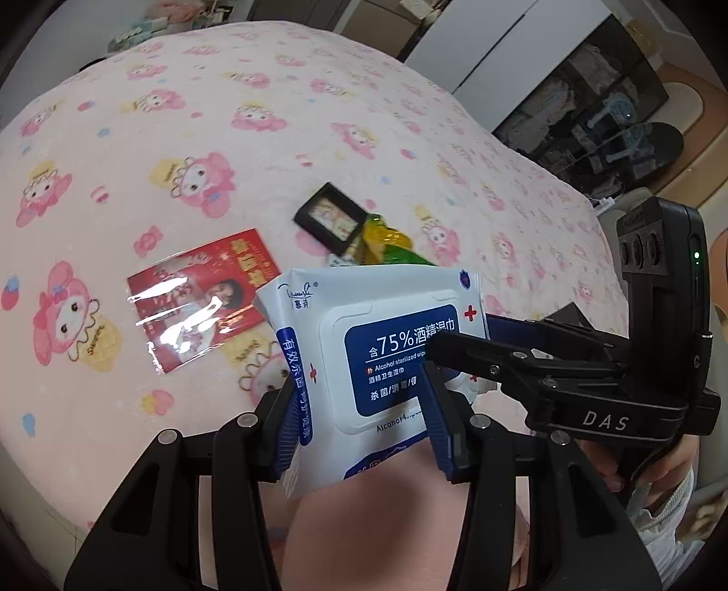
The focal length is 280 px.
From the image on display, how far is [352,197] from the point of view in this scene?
34.8 cm

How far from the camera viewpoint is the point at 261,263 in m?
0.249

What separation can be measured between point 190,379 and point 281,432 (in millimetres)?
150

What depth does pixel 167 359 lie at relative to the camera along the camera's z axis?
17.3 cm

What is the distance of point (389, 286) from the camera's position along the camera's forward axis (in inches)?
5.13

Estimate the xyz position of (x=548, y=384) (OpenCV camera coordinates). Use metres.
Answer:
(0.066, 0.031, 0.080)

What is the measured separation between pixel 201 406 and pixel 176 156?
0.851 feet

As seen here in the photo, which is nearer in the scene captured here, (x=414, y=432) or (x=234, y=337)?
(x=414, y=432)

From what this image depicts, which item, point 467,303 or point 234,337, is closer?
point 467,303

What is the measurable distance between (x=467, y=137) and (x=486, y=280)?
0.625m

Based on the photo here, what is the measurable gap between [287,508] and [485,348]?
191 millimetres

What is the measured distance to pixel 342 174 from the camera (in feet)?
1.171

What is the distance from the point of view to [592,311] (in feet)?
2.112

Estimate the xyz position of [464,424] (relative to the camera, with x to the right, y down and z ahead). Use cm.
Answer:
(3.0, 3.8, 7.4)

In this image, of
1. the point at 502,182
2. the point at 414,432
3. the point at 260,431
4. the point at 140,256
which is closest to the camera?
the point at 260,431

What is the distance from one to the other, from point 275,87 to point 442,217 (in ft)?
1.273

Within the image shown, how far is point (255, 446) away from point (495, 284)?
45.3 cm

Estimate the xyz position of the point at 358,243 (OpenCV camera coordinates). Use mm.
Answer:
(-4, -63, 323)

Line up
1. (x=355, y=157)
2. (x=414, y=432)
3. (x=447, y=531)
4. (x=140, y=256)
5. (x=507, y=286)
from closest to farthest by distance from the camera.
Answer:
(x=414, y=432) < (x=140, y=256) < (x=447, y=531) < (x=355, y=157) < (x=507, y=286)

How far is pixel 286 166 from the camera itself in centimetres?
31.0

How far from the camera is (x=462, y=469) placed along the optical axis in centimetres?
6.1

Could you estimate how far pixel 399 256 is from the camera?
0.275 meters
